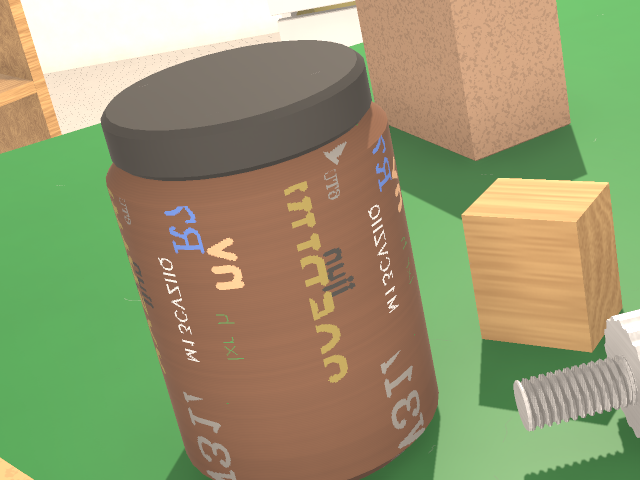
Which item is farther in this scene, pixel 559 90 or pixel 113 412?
pixel 559 90

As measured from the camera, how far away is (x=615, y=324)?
34.9 centimetres

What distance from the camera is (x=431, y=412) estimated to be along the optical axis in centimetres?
37.5

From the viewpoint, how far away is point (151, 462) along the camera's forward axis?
0.396 metres

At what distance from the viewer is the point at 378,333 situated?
0.346m

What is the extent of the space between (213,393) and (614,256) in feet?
0.509

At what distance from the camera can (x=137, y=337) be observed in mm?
481

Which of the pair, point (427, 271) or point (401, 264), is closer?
point (401, 264)

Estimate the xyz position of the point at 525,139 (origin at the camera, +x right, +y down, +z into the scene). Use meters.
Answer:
(0.102, -0.050, 0.588)

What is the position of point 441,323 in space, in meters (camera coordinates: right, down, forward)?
(0.045, 0.031, 0.442)

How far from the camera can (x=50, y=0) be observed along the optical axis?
3.783 m

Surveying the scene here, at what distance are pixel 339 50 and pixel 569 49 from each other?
1.272 feet

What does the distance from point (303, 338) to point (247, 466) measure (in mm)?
49

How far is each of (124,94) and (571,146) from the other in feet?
0.919

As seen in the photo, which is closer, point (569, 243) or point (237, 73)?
point (237, 73)

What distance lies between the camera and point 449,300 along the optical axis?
45.6 centimetres

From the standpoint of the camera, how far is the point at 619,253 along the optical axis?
463 mm
